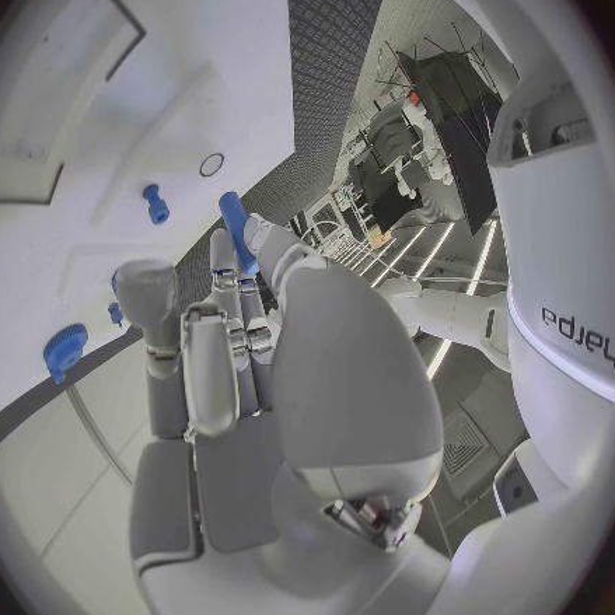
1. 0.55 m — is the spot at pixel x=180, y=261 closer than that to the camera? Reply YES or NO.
YES
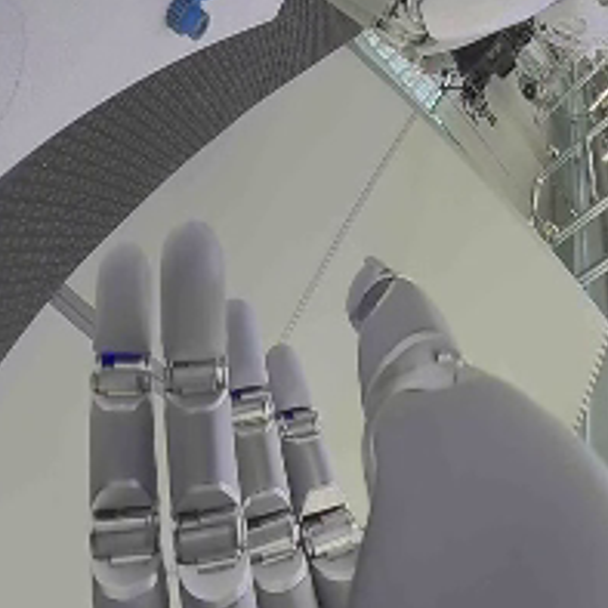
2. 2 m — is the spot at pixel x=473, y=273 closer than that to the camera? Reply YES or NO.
YES
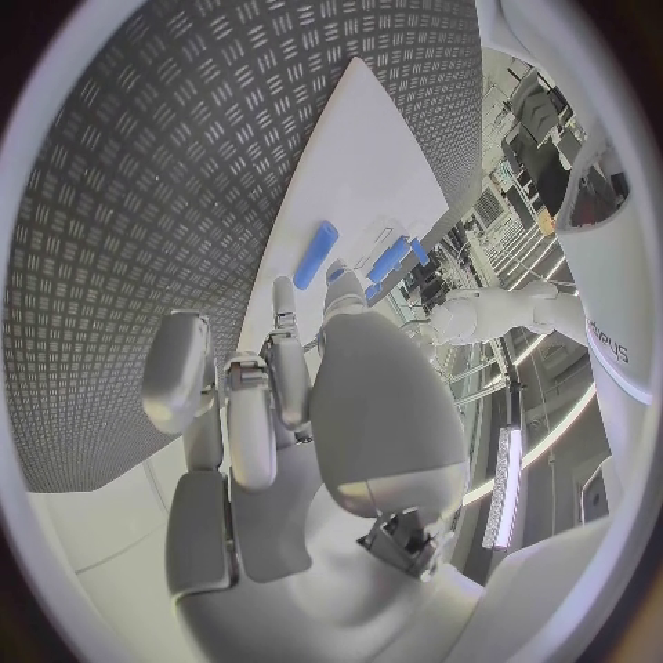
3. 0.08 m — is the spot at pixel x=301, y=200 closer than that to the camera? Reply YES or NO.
NO
